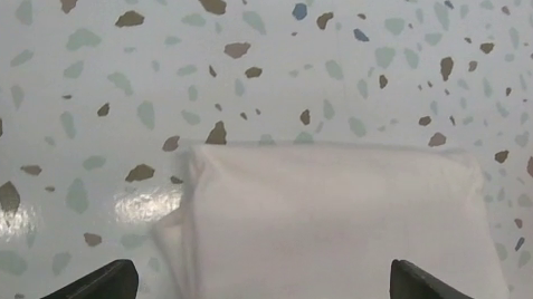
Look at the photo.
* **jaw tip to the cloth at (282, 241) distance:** 17.5 cm
